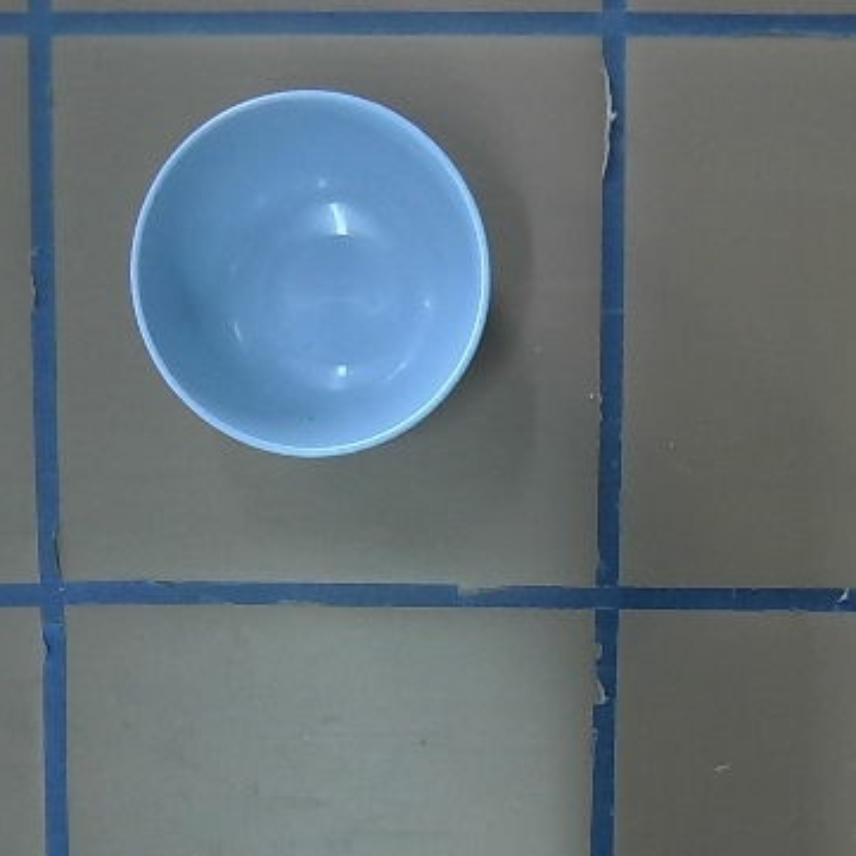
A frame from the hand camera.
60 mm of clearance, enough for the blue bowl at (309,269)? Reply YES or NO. NO
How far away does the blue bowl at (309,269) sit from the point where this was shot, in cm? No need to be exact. 46 cm
